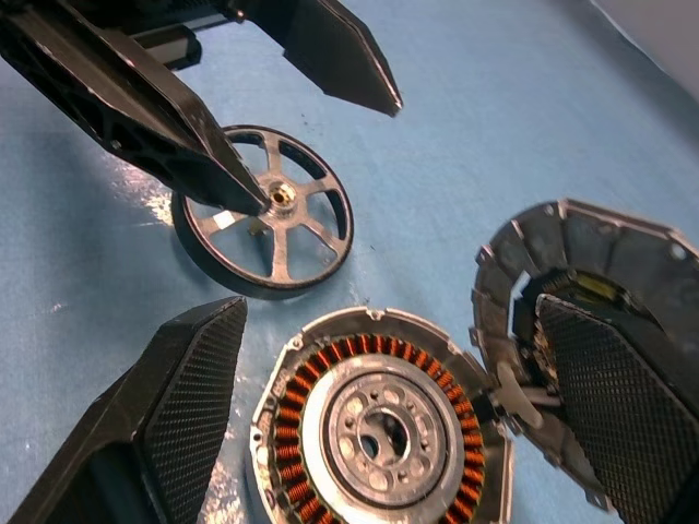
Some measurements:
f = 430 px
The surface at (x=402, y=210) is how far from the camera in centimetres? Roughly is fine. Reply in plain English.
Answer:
I'd estimate 26 cm.
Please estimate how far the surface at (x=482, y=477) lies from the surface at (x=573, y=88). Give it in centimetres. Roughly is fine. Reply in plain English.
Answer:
Best guess: 43 cm.
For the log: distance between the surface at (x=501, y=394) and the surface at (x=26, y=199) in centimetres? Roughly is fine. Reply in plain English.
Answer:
They're about 22 cm apart.
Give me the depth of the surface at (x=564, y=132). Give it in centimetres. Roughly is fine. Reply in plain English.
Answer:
It's roughly 38 cm from the lens.
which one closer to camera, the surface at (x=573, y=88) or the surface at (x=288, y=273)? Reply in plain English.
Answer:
The surface at (x=288, y=273) sits closer.
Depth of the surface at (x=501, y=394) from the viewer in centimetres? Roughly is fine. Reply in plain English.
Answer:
Its depth is about 16 cm.
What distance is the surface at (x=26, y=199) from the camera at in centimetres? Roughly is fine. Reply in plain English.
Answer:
Looks like 20 cm.
